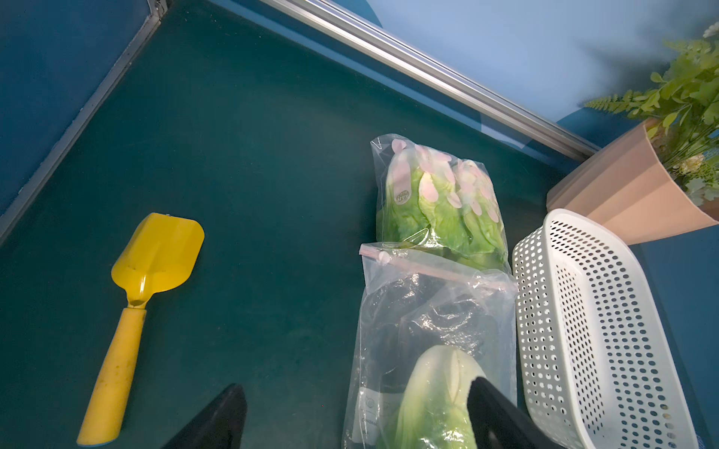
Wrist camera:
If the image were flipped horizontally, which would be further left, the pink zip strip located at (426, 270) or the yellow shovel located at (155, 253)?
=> the pink zip strip
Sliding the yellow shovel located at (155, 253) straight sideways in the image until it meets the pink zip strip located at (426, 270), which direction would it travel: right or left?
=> right
